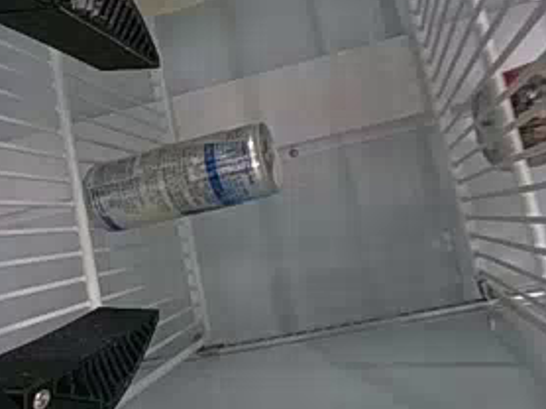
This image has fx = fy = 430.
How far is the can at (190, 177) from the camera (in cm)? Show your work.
True size ≈ 13.5 cm
Edges: (86, 203), (275, 156)
Size in pixels = sqrt((275 - 86)^2 + (203 - 156)^2) = 195 px
Depth = focal length * true size / size in pixels = 430 * 13.5 / 195 = 29.8 cm
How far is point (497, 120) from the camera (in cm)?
24.9
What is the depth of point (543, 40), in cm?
41.2
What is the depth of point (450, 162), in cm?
40.3
